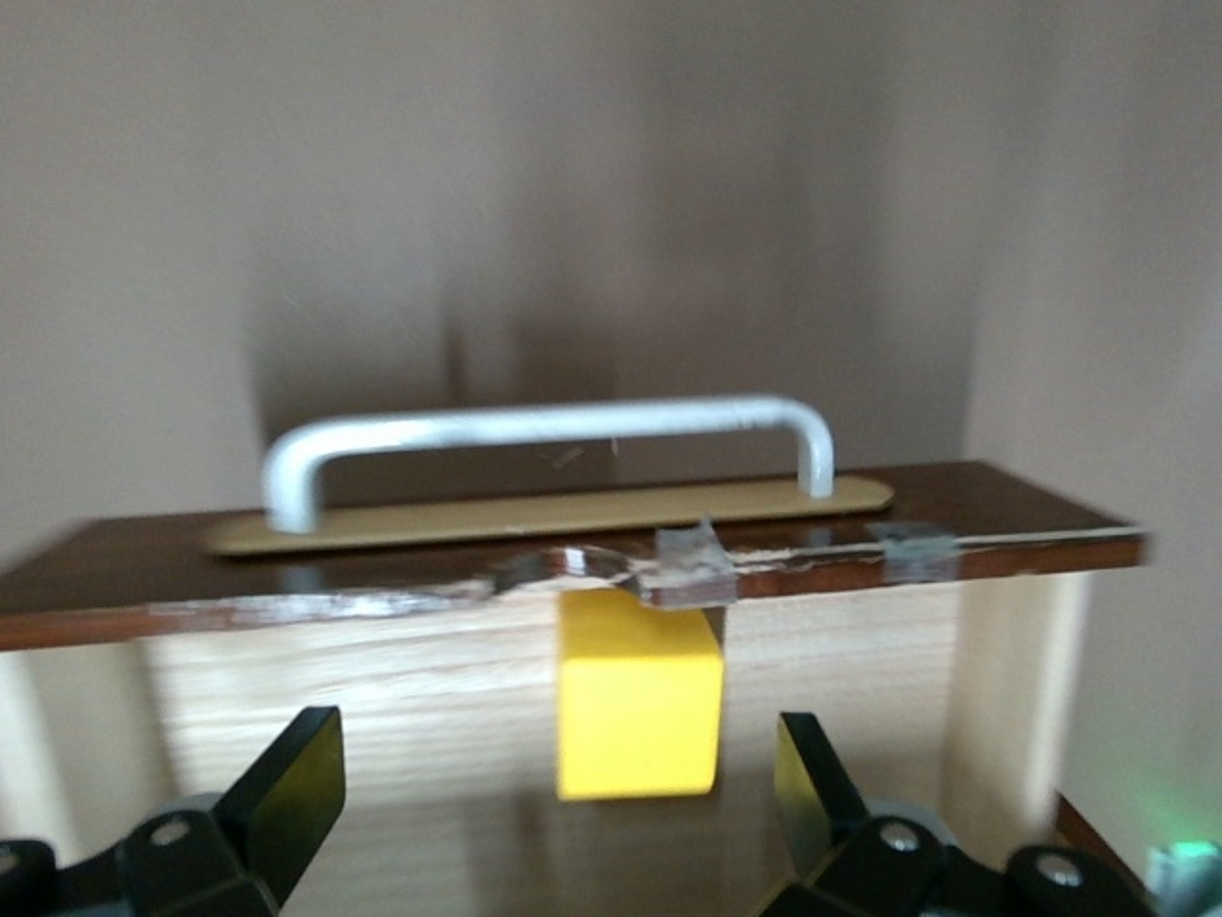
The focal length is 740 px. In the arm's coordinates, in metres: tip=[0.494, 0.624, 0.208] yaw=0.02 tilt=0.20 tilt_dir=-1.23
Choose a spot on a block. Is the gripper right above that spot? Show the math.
Block: at (638, 698)
Spot straight below the gripper: (565, 617)
Gap right in the image ≈ 0.020 m
Gap up in the image ≈ -0.018 m
Image right, in the arm's axes = (cos(yaw), sin(yaw)) = (cos(0.02), sin(0.02)) = (1.000, 0.020)
Image up, in the arm's axes = (-sin(yaw), cos(yaw)) = (-0.020, 1.000)
Move = gap right · image right + gap up · image up = 0.020 · (1.000, 0.020) + (-0.018) · (-0.020, 1.000) = (0.020, -0.018) m
Goal = tip + move = (0.494, 0.624) + (0.020, -0.018) = (0.514, 0.606) m
Distance to move = √(0.020² + (-0.018)²) = 0.027 m
Lined up (within 0.02 m)? 0.027 ≥ 0.02, so no
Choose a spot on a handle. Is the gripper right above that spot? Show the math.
Handle: at (545, 425)
Spot straight below the gripper: (565, 617)
Gap right in the image ≈ -0.003 m
Gap up in the image ≈ 0.060 m
Image right, in the arm's axes = (cos(yaw), sin(yaw)) = (cos(0.02), sin(0.02)) = (1.000, 0.020)
Image up, in the arm's axes = (-sin(yaw), cos(yaw)) = (-0.020, 1.000)
Move = gap right · image right + gap up · image up = -0.003 · (1.000, 0.020) + 0.060 · (-0.020, 1.000) = (-0.004, 0.060) m
Goal = tip + move = (0.494, 0.624) + (-0.004, 0.060) = (0.490, 0.684) m
Distance to move = √((-0.004)² + 0.060²) = 0.060 m
Lined up (within 0.02 m)? 0.060 ≥ 0.02, so no
